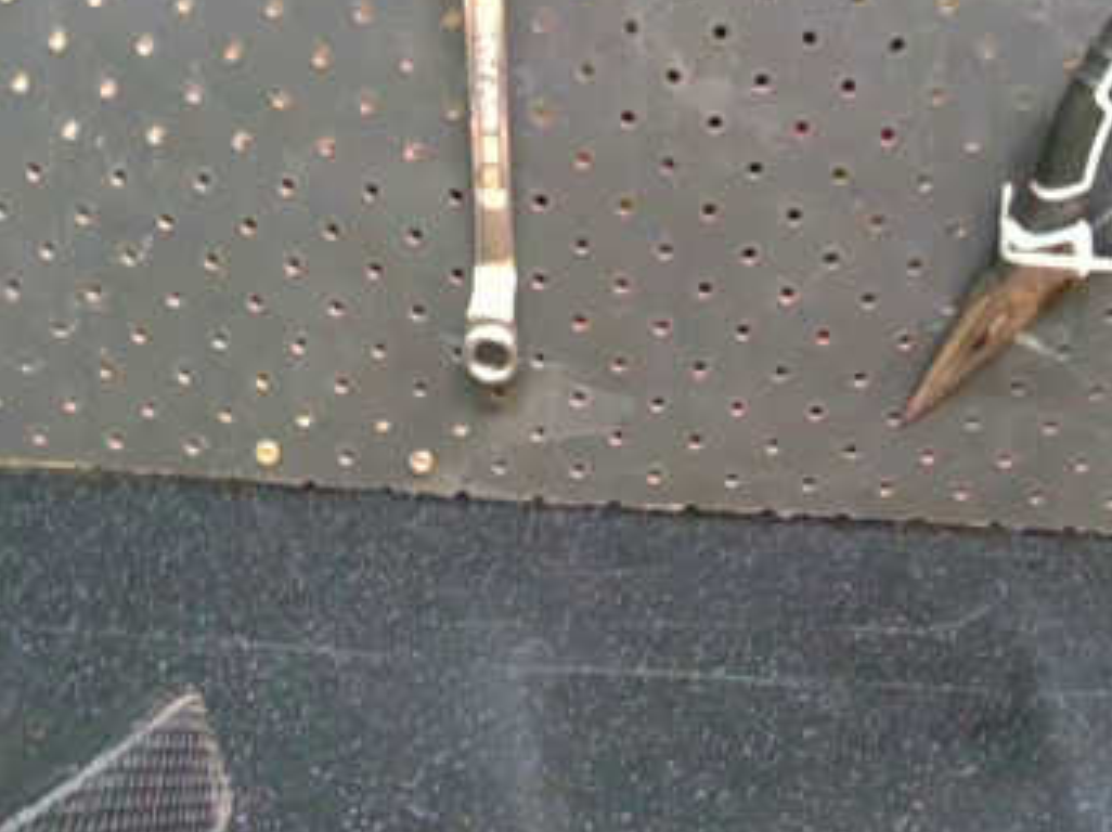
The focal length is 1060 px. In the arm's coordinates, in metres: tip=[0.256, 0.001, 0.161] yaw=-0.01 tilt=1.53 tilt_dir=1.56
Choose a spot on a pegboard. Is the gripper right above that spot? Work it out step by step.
Pegboard: pixel (79, 216)
Spot straight below the gripper: below the image
Gap right in the image ≈ -0.206 m
Gap up in the image ≈ 0.225 m
Image right, in the arm's axes = (cos(yaw), sin(yaw)) = (cos(-0.01), sin(-0.01)) = (1.000, -0.010)
Image up, in the arm's axes = (-sin(yaw), cos(yaw)) = (0.010, 1.000)
Move = gap right · image right + gap up · image up = -0.206 · (1.000, -0.010) + 0.225 · (0.010, 1.000) = (-0.204, 0.227) m
New position = tip + move = (0.256, 0.001) + (-0.204, 0.227) = (0.052, 0.228) m
Distance to move = √((-0.204)² + 0.227²) = 0.305 m
Lined up (within 0.02 m)? 0.305 ≥ 0.02, so no
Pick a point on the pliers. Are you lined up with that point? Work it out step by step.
Pliers: pixel (1090, 196)
Spot straight below the gripper: below the image
Gap right in the image ≈ 0.102 m
Gap up in the image ≈ 0.240 m
Image right, in the arm's axes = (cos(yaw), sin(yaw)) = (cos(-0.01), sin(-0.01)) = (1.000, -0.010)
Image up, in the arm's axes = (-sin(yaw), cos(yaw)) = (0.010, 1.000)
Move = gap right · image right + gap up · image up = 0.102 · (1.000, -0.010) + 0.240 · (0.010, 1.000) = (0.104, 0.239) m
New position = tip + move = (0.256, 0.001) + (0.104, 0.239) = (0.360, 0.240) m
Distance to move = √(0.104² + 0.239²) = 0.261 m
Lined up (within 0.02 m)? 0.261 ≥ 0.02, so no
